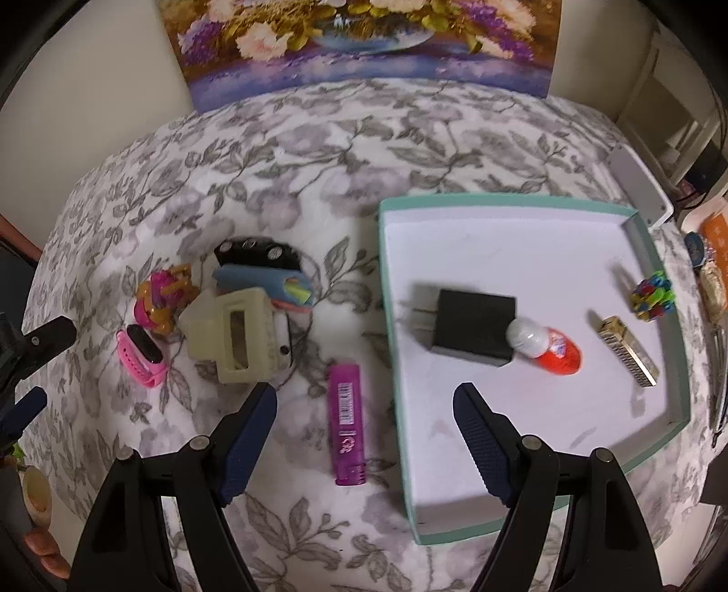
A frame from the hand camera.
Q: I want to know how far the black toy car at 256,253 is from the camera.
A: 18.6 centimetres
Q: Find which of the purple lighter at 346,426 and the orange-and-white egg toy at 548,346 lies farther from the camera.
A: the purple lighter
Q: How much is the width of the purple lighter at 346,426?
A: 2.2 centimetres
